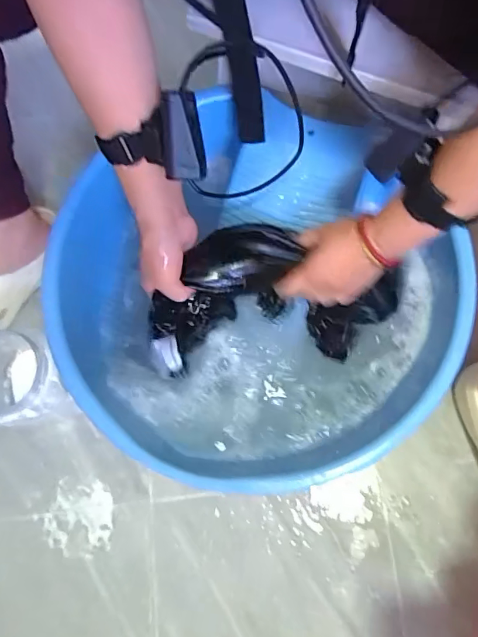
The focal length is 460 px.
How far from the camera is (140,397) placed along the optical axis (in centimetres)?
54.9

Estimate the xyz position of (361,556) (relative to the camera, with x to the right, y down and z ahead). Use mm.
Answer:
(160, 305, 585)

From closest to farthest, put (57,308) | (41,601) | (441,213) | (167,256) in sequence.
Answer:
(441,213) → (167,256) → (57,308) → (41,601)

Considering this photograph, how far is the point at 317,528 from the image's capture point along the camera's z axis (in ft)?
1.971

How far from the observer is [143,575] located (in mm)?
599

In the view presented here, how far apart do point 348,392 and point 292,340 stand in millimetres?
94

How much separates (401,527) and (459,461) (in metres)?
0.117

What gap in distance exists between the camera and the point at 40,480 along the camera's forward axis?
0.620 metres

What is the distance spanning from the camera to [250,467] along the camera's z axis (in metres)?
0.535

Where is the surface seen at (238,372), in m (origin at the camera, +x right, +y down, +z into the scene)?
(0.002, 0.065, 0.556)

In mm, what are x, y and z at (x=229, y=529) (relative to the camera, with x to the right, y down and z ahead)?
(-9, 274, 607)

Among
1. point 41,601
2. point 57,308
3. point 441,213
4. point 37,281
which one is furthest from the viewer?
point 37,281

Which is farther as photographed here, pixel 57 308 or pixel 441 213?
pixel 57 308

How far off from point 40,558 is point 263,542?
27.5cm

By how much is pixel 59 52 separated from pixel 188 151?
114 millimetres

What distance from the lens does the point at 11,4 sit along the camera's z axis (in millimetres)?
492

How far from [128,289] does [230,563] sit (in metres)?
0.381

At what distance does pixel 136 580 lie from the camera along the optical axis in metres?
0.598

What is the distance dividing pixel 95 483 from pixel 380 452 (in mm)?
373

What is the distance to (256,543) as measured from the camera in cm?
60.5

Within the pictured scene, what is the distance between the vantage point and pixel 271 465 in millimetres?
538

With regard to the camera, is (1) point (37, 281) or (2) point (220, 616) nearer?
(2) point (220, 616)
